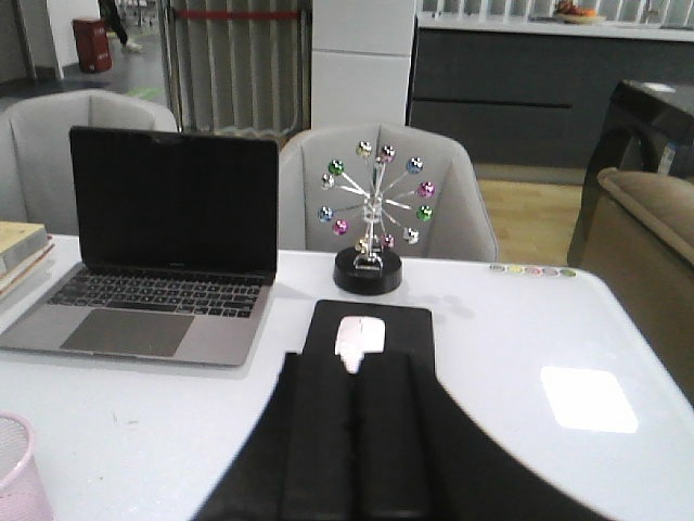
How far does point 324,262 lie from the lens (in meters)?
0.865

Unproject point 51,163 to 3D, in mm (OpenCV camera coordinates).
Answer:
(-623, -181, 1149)

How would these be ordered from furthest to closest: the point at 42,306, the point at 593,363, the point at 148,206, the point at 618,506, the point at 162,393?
the point at 148,206 → the point at 42,306 → the point at 593,363 → the point at 162,393 → the point at 618,506

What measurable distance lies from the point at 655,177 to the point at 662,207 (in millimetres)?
166

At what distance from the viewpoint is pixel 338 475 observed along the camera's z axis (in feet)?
0.265

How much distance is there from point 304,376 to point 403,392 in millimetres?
20

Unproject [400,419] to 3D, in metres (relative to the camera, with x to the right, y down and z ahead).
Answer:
(0.010, 0.030, 0.095)

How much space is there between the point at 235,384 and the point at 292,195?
0.477 m

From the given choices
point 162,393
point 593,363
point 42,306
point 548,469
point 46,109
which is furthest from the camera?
point 46,109

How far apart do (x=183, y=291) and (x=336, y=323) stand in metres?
0.224

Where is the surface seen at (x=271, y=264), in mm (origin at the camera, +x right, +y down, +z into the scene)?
(-108, 24, 802)

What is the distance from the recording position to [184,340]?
0.662 metres

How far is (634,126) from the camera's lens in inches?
74.04

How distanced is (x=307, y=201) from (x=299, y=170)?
0.061m

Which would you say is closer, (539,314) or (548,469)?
(548,469)

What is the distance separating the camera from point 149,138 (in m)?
0.755

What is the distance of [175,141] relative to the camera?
754 mm

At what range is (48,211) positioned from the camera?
3.835ft

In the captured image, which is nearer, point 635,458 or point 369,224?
point 635,458

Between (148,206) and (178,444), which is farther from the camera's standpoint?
(148,206)

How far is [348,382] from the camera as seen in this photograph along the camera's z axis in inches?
4.14

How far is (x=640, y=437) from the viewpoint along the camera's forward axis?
56.3cm

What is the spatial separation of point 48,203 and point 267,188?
26.16 inches
